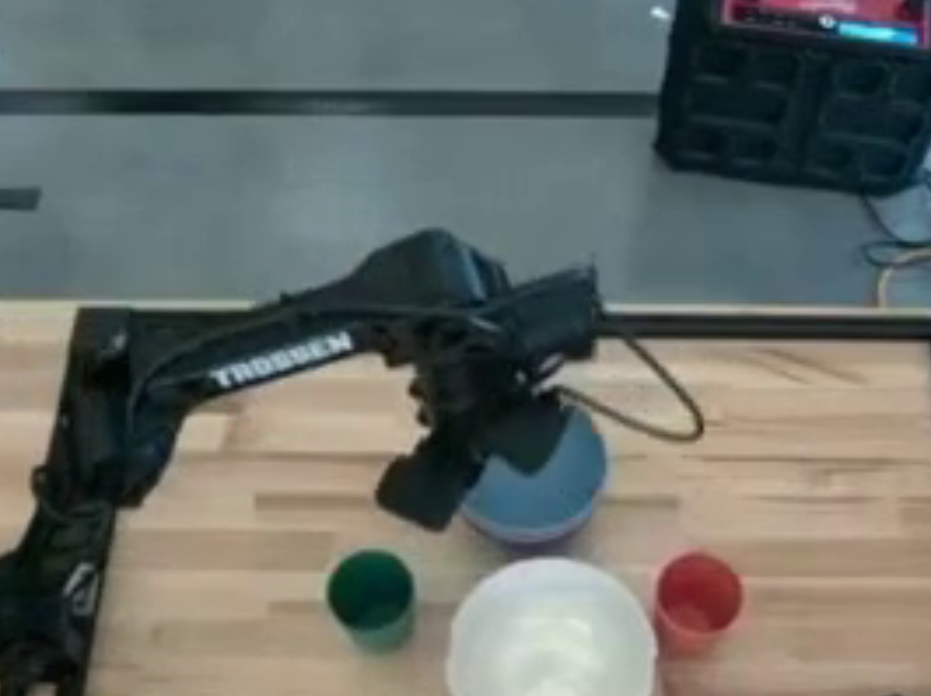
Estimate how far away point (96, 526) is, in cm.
82.3
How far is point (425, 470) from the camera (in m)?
0.85
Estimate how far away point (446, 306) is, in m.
0.69
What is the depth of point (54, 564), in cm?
85.6
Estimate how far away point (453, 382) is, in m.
0.78
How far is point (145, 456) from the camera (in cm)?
72.5
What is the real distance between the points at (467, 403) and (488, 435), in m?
0.04
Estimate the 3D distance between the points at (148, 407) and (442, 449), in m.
0.24
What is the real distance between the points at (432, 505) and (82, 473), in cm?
24.4
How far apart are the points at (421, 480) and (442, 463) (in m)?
0.02
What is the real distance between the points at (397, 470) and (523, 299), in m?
0.17
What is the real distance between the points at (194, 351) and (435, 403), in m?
0.18
